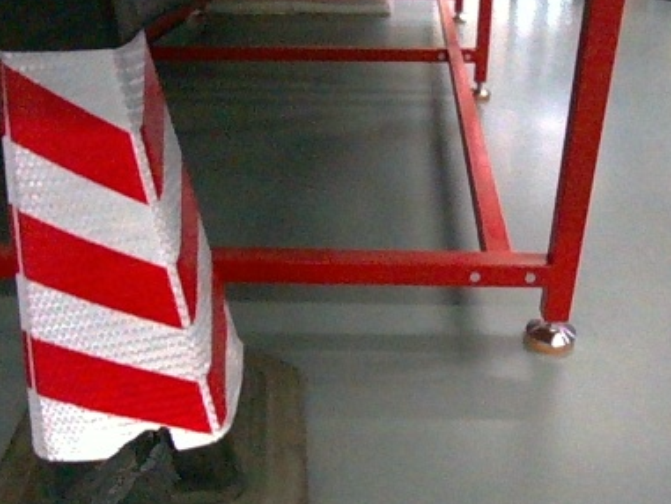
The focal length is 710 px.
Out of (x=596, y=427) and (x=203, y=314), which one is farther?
(x=596, y=427)

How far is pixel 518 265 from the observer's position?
3.331 feet

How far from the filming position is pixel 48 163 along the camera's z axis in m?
0.650

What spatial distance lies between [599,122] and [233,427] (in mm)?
605

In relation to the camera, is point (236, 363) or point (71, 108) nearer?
point (71, 108)

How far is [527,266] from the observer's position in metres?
1.013

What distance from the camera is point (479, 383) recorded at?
1.006m

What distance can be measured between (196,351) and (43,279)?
160 millimetres

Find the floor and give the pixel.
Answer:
[663, 205]

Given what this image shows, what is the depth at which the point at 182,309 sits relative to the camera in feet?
2.337

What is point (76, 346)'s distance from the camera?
2.340ft

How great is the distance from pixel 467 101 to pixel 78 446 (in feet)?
4.295

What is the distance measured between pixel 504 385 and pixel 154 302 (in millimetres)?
534

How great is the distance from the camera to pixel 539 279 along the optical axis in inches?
40.12

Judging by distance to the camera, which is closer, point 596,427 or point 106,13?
point 106,13

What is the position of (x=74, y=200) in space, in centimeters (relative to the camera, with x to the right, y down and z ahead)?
(-23.6, -4.6, 66.3)

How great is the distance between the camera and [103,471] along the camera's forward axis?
0.091 meters

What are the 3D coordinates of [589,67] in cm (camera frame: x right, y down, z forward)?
(31.4, -22.8, 86.5)
